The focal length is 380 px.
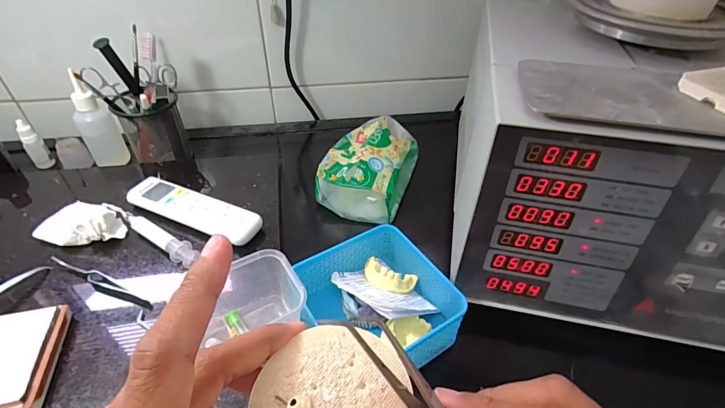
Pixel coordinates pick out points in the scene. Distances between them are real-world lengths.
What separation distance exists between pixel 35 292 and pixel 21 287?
0.048 ft

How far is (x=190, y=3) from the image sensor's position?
0.900m

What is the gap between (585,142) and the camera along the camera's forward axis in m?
0.287

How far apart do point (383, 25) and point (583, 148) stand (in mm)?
542

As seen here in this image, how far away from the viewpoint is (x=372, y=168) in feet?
1.711

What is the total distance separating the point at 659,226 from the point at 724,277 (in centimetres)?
7.6

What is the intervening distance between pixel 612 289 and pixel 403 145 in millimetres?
358

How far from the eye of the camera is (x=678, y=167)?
0.283 meters

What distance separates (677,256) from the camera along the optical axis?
1.047ft

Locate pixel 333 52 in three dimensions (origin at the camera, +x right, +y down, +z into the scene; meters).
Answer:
(-0.058, -0.299, 0.754)

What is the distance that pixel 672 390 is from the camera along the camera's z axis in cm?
42.0

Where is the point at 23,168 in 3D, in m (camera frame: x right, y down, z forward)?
(-0.509, -0.053, 0.573)

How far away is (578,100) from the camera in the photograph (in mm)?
281

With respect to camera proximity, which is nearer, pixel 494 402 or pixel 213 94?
pixel 494 402

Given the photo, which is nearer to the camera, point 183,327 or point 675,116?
point 183,327

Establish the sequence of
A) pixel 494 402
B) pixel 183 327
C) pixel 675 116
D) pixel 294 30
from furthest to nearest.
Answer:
pixel 294 30, pixel 675 116, pixel 494 402, pixel 183 327

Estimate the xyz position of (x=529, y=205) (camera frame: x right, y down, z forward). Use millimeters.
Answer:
(142, 1, 325)

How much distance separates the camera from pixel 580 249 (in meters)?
0.336

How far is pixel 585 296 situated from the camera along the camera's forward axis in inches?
14.03

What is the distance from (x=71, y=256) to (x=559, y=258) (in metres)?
0.512

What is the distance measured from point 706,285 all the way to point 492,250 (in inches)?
6.98

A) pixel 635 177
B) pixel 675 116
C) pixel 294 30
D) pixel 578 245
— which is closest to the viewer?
pixel 675 116

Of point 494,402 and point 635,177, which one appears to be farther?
point 635,177
